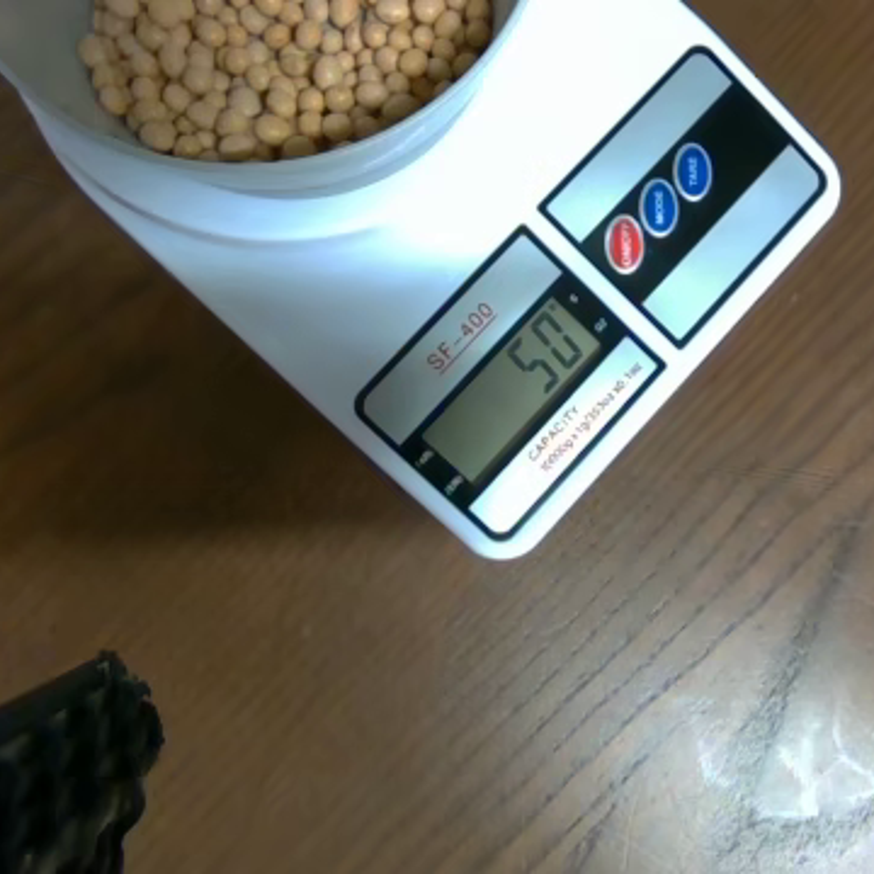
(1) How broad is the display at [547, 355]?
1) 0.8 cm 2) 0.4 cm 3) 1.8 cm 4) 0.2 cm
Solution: 3
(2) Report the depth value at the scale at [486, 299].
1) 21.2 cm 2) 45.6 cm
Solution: 1
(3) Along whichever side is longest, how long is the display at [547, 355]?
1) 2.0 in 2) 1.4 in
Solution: 1
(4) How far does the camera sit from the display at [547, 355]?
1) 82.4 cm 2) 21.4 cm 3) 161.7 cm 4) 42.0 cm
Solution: 2
